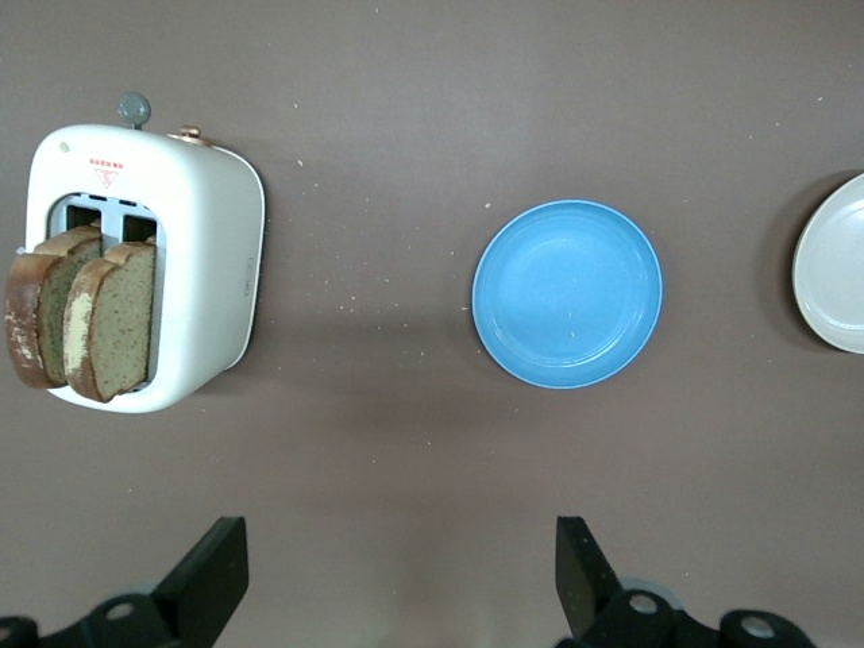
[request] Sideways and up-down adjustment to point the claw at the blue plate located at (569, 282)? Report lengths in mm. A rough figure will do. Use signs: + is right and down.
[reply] 151, -78
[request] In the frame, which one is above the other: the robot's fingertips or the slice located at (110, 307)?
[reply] the slice located at (110, 307)
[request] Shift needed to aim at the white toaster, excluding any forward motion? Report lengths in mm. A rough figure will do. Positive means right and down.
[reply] -182, -147
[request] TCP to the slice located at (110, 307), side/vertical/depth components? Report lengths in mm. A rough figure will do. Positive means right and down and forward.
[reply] -210, -61, 191
